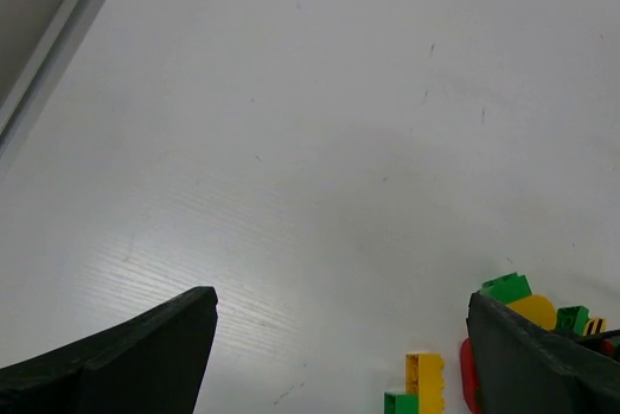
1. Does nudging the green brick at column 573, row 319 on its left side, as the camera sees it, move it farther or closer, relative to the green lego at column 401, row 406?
farther
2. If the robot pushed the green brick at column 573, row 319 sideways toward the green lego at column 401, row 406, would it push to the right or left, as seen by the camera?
left
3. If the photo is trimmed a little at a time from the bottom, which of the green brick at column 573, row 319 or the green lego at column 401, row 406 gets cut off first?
the green lego
